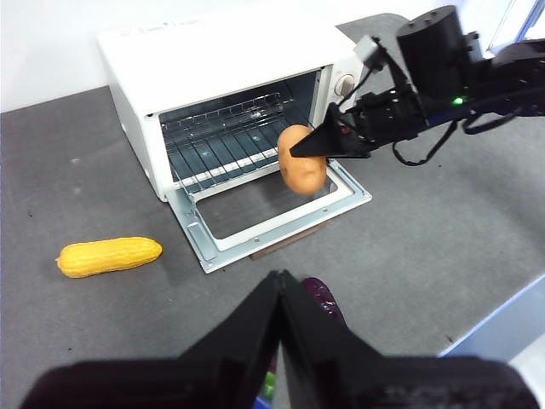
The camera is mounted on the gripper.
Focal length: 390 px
In a frame centered on the potato with image x pointing right, is the x coordinate of the yellow corn cob positive or negative?
(A) negative
(B) positive
(A)
If the picture were mirrored top-to-bottom, would the yellow corn cob then sit nearer the top edge than the potato?
(A) yes
(B) no
(A)
Which way do you tap the potato, left or right in this view, to open the gap between it and the yellow corn cob?
(A) left
(B) right
(B)
